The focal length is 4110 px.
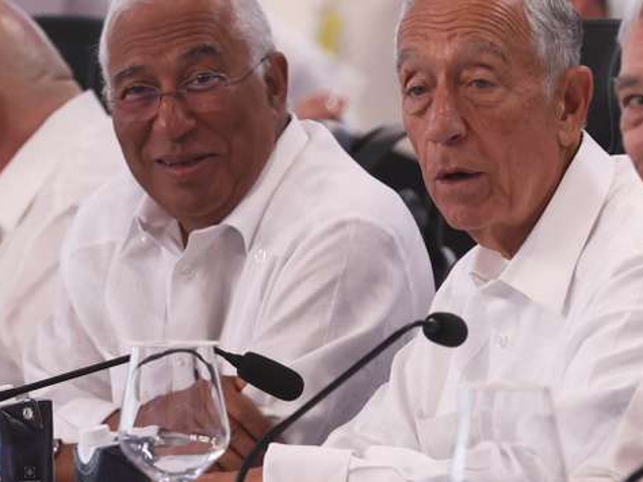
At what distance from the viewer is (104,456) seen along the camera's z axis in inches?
170

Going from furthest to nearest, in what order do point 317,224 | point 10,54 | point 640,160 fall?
point 10,54 > point 317,224 > point 640,160

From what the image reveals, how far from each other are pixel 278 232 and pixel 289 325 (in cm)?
29

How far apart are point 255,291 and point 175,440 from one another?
97.4 inches

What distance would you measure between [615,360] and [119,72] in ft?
5.57

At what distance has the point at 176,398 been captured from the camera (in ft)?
13.8

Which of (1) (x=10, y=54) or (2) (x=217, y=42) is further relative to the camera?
(1) (x=10, y=54)

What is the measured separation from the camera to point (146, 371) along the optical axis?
4.21 metres

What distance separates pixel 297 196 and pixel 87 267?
0.67m

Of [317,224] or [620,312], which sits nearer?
[620,312]

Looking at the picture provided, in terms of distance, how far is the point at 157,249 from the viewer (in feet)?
23.3

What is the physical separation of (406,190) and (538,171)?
2.34 meters

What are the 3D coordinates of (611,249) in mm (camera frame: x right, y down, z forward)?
(399, 12, 5657)

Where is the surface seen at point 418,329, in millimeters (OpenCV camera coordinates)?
(153, 139, 6462)

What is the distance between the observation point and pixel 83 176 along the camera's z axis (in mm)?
8101

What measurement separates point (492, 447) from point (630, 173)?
2.36 m

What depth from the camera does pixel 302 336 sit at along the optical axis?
642 cm

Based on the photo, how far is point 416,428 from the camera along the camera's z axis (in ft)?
19.6

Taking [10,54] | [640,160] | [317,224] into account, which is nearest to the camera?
[640,160]

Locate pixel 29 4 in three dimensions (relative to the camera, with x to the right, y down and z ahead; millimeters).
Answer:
(-821, -663, 11556)

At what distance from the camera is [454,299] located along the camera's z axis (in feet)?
19.8

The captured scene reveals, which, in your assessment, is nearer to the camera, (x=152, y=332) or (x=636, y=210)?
(x=636, y=210)

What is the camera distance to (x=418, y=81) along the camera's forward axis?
592 cm
